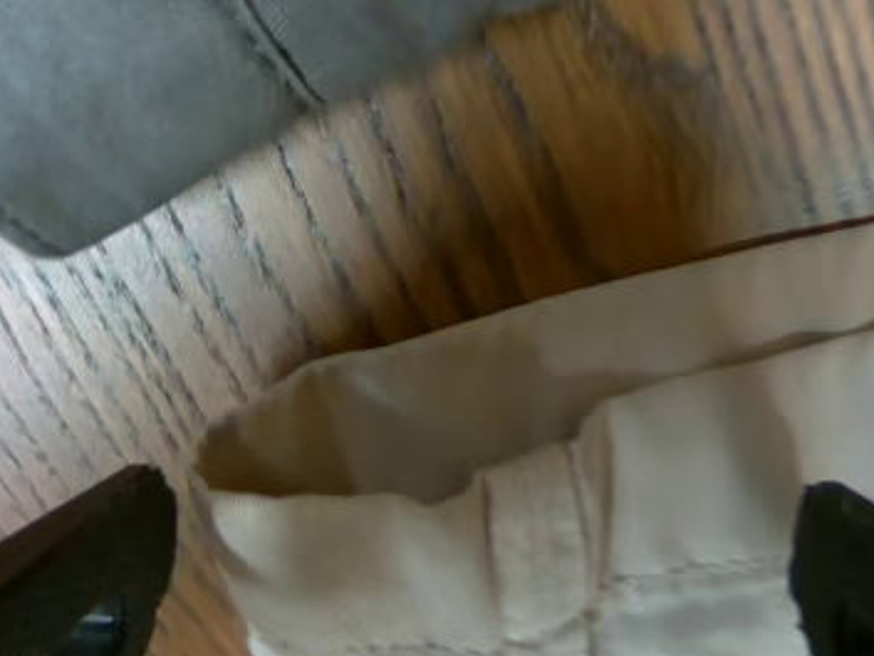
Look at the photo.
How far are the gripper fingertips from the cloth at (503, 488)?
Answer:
0.006 m.
